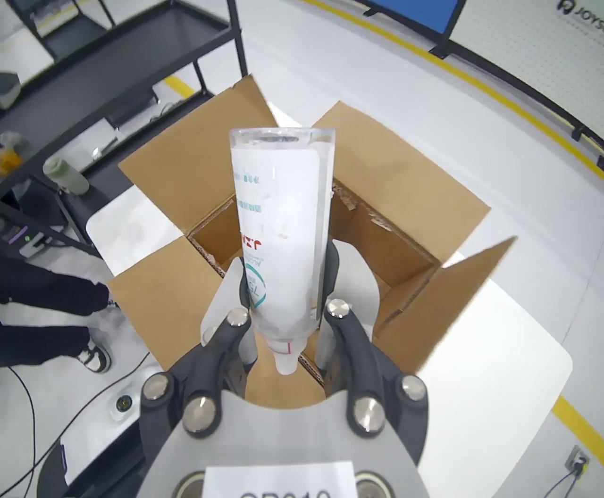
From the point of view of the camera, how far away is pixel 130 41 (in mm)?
628

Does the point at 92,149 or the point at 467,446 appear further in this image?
the point at 92,149

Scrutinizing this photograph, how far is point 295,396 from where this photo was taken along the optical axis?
25.4 centimetres

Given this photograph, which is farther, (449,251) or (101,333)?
(101,333)

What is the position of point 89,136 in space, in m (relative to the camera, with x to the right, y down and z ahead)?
(-1.361, -0.695, 1.435)

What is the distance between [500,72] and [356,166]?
95.88 inches

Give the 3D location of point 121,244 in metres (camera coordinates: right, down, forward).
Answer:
(-0.393, 0.007, 0.508)

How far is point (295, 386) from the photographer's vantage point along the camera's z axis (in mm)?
259

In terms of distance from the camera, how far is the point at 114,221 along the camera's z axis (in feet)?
1.74

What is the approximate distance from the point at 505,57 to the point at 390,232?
2.43 metres

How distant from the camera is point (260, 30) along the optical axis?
2085mm

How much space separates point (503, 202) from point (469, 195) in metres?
1.50

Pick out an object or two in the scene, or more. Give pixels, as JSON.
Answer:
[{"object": "clear bottle", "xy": [278, 203]}]

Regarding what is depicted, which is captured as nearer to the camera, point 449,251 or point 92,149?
point 449,251

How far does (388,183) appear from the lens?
0.36 meters

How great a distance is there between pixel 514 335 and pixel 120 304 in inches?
26.72

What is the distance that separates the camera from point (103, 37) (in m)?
0.62

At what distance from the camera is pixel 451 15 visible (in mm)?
1638
